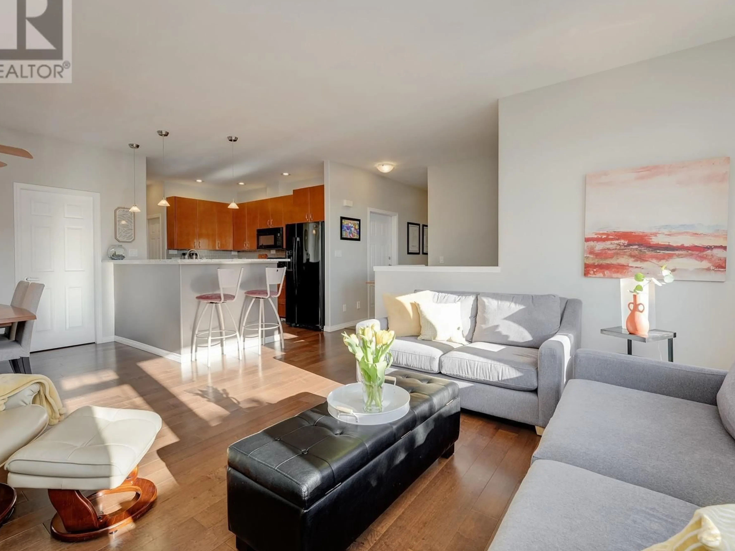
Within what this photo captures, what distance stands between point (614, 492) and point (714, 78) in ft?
10.6

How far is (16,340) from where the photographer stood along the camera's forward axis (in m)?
2.99

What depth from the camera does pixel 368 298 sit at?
6.50 m

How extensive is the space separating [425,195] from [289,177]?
3.01m

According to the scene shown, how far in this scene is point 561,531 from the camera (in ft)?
2.85

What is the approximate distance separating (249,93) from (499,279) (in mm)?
3044

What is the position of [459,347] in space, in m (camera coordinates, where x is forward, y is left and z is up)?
(2.76, -0.73, -0.57)

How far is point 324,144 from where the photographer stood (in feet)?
15.7

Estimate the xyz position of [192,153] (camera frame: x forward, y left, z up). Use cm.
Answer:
(530, 260, 181)

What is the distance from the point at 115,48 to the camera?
2.63 m

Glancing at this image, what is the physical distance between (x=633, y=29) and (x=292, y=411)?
365cm

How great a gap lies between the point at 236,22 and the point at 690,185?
3.51 m

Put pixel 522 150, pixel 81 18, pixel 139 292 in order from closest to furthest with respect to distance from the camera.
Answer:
pixel 81 18, pixel 522 150, pixel 139 292

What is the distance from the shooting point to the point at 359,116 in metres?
3.88

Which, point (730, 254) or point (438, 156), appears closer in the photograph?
point (730, 254)

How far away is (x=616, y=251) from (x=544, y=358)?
147 centimetres

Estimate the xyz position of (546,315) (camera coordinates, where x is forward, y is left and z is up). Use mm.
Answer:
(2799, -1438, -318)

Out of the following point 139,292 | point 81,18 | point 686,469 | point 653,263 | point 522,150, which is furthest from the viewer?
point 139,292

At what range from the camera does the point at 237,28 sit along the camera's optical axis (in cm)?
240

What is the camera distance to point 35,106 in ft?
11.8

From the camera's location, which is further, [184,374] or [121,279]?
[121,279]

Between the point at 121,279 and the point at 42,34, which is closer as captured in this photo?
the point at 42,34

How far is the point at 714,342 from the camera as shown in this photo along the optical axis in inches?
103
